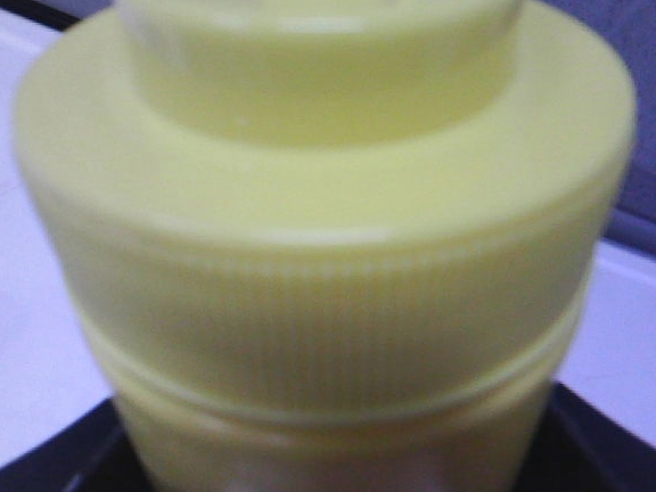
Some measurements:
How far from the camera would you say the spot at pixel (x=432, y=359) is?
a: 0.157 m
b: 0.082 m
c: 0.300 m
-> b
What is the Euclidean distance between the spot at pixel (x=178, y=317) and the spot at pixel (x=2, y=410)?
a: 0.131 m
b: 0.245 m
-> b
Is the spot at pixel (x=66, y=107) at less than 0.1 m from the camera?
a: Yes
b: No
-> b
camera to the spot at pixel (x=366, y=101) distance pls
a: 0.159 m
b: 0.077 m
-> a
Compare the depth of the spot at pixel (x=362, y=374) and the spot at pixel (x=2, y=410); which is closer to the camera?
a: the spot at pixel (x=362, y=374)
b: the spot at pixel (x=2, y=410)
-> a
Range to the spot at pixel (x=93, y=272)?
a: 0.155 m
b: 0.103 m
-> b
Distance of the spot at pixel (x=178, y=317) from the lens?
a: 0.041 m
b: 0.084 m
c: 0.010 m
d: 0.020 m
-> b
